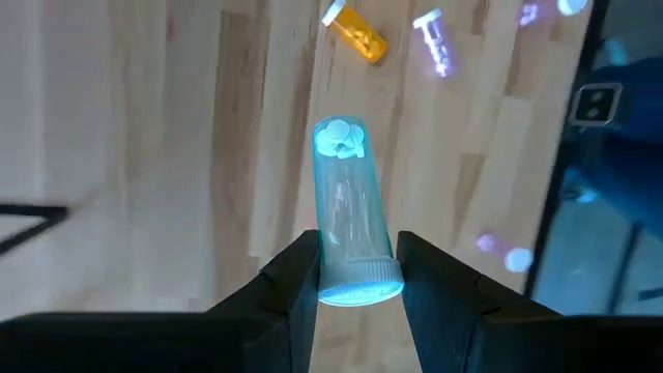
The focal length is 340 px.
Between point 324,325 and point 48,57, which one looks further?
point 324,325

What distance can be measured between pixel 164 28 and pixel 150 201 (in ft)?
0.504

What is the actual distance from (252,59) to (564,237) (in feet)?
1.491

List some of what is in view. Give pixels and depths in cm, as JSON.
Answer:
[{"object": "green medicine bottle", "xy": [350, 230], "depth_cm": 10.0}]

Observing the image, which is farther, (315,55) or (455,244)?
(455,244)

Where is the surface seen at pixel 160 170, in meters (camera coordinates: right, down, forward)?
(-0.160, -0.017, 0.308)

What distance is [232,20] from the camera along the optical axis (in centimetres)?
29.6

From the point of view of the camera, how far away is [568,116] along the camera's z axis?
0.409 m

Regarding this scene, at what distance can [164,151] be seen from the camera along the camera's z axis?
1.001 feet

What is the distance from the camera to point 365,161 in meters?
0.115

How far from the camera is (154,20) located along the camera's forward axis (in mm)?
282

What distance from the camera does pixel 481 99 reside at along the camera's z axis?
14.75 inches

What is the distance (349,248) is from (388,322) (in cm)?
35.1

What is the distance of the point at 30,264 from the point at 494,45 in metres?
0.505

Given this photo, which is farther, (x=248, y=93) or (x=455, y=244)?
(x=455, y=244)

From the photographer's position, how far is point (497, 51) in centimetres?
36.7

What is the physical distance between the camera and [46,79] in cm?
27.1

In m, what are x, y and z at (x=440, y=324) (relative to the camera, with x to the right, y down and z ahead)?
(0.024, 0.030, 0.075)
